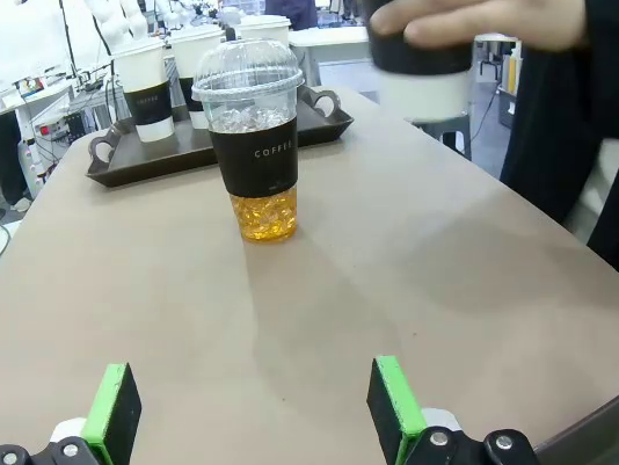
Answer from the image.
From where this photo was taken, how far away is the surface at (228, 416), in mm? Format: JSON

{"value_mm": 228}

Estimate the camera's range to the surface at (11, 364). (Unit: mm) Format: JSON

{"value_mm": 265}

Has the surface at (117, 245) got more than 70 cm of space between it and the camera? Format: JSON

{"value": false}

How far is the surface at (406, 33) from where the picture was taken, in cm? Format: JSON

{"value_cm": 20.3}

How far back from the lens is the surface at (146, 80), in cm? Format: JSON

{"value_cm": 60.2}

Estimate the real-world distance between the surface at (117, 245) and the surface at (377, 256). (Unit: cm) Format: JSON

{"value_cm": 26.3}

